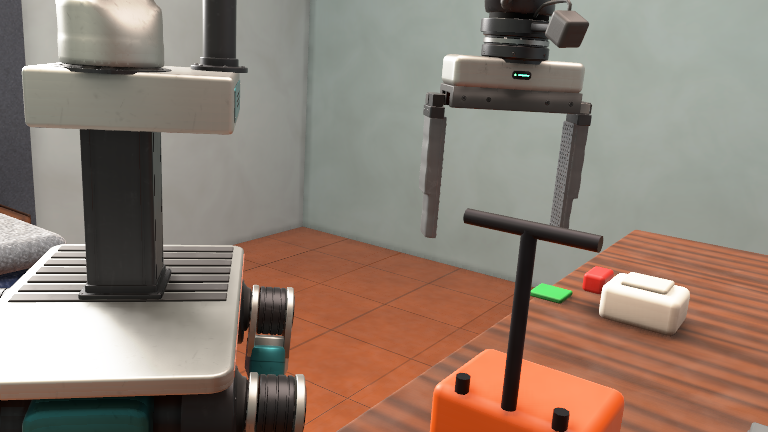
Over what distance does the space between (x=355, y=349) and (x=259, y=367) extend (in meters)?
1.328

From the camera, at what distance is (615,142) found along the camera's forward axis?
117.12 inches

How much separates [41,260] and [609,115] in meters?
2.469

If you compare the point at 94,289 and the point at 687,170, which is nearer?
the point at 94,289

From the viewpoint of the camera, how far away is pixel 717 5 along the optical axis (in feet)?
8.720

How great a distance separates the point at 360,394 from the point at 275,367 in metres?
1.029

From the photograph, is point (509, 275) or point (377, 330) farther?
point (509, 275)

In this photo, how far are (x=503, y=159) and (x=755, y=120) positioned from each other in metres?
1.104

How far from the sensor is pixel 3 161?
2542 millimetres

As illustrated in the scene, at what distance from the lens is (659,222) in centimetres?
292.3

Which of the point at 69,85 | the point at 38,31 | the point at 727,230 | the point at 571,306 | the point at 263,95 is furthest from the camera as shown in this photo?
the point at 263,95

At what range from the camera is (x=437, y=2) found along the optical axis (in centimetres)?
336.4

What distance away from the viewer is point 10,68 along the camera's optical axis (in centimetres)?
249.9

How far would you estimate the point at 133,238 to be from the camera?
100.7 cm

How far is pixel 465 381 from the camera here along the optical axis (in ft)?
1.696

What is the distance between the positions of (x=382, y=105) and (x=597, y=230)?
133.4cm

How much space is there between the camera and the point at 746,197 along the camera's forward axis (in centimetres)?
271.2

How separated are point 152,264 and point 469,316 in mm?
2046

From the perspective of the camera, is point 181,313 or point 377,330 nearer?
point 181,313

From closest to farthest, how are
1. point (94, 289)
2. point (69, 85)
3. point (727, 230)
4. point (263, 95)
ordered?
1. point (69, 85)
2. point (94, 289)
3. point (727, 230)
4. point (263, 95)

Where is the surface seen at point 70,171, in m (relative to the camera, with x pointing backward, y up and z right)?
(-2.825, 0.189, -1.331)

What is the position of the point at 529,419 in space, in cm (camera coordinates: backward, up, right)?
(-49.1, -15.0, 10.7)

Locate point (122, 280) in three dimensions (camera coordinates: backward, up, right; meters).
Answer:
(-1.020, -0.099, -0.401)
